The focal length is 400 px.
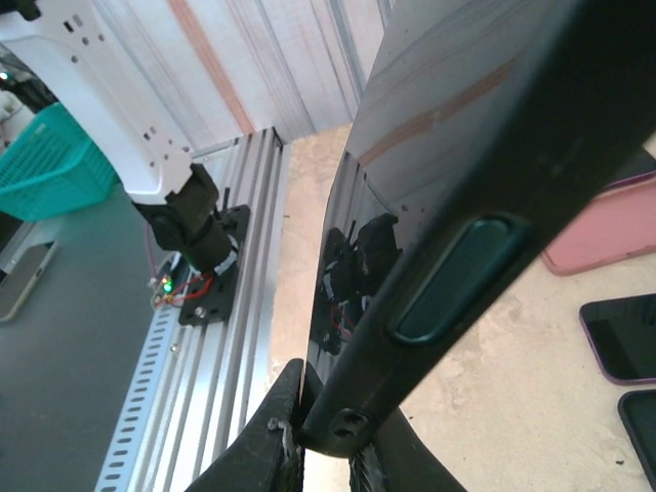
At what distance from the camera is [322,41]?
0.647 metres

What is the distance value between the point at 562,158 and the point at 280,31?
2.250 feet

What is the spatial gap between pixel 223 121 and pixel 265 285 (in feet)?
1.314

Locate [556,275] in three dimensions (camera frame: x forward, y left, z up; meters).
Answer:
(0.377, -0.216, -0.030)

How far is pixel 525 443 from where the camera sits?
30.0cm

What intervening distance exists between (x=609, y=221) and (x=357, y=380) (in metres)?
0.424

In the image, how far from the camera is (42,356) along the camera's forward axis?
1.836 ft

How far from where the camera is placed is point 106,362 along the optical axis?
510 millimetres

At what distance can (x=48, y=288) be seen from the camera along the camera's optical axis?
2.176ft

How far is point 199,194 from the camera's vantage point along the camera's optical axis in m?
0.470

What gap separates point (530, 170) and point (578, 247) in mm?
406

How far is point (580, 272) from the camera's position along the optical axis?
371 mm

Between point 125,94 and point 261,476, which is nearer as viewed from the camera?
point 261,476

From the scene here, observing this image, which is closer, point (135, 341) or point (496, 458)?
point (496, 458)

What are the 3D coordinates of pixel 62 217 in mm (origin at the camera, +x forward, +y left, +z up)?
(815, 537, 52)

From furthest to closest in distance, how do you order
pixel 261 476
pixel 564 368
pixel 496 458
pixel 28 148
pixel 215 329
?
pixel 28 148, pixel 215 329, pixel 564 368, pixel 496 458, pixel 261 476

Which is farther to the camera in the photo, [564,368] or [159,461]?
[159,461]

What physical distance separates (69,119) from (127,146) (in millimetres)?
744

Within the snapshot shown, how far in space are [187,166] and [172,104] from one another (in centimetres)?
35.3

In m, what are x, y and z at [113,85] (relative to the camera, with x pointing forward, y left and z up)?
(0.357, 0.189, 0.141)

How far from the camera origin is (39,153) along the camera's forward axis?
3.029 ft

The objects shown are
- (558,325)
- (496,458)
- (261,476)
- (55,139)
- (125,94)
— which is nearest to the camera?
(261,476)

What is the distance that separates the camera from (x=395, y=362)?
0.199ft
